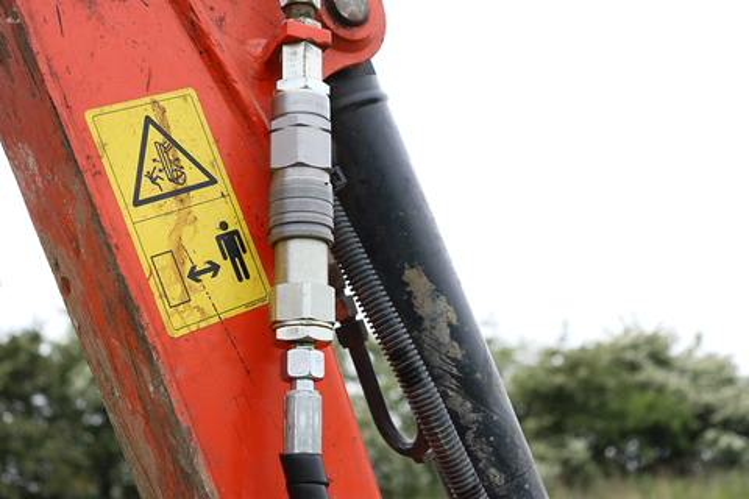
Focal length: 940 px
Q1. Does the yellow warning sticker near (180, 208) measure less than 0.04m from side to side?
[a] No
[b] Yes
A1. a

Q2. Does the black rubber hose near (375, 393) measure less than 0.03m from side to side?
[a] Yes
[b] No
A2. a

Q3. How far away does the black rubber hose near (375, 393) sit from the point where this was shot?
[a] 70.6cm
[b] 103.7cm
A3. a

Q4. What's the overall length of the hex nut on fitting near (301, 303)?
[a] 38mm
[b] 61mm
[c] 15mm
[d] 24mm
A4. a

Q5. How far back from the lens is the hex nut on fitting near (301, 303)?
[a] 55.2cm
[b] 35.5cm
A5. a

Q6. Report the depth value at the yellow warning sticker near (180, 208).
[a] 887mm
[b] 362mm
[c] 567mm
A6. c

